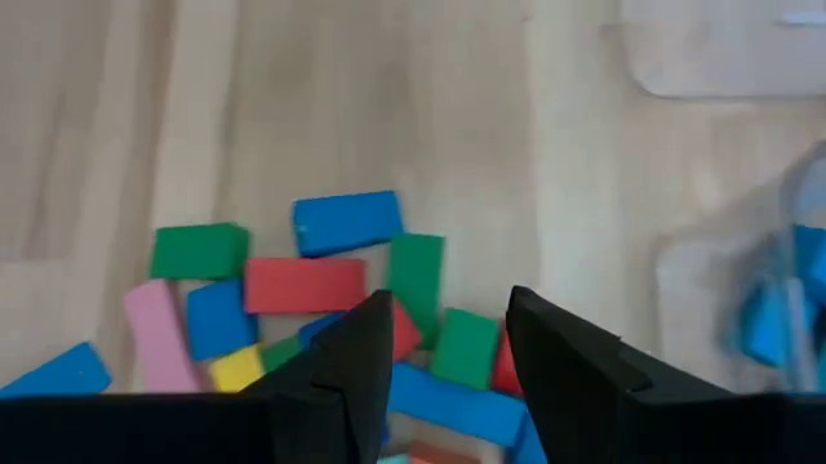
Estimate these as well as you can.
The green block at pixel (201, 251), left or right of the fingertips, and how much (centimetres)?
Left: 13.0cm.
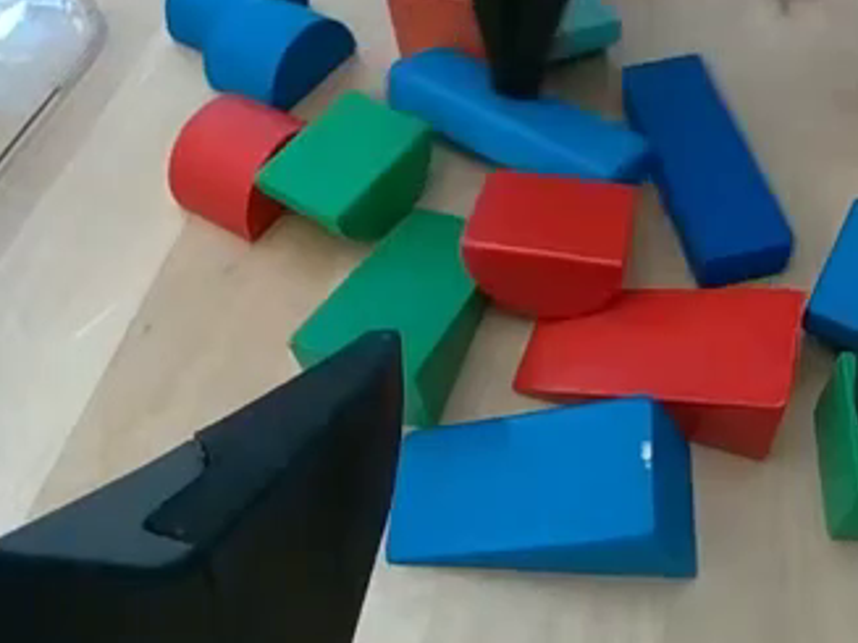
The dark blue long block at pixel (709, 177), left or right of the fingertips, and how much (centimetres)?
Right: 3.2cm.
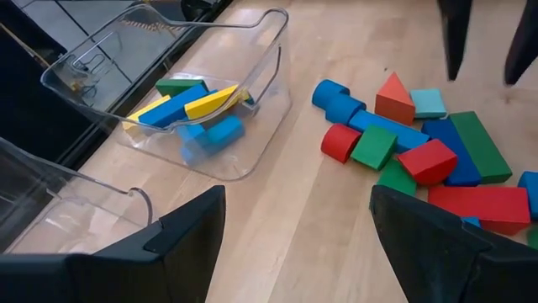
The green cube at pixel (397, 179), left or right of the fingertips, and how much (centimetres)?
Right: 10.1cm.
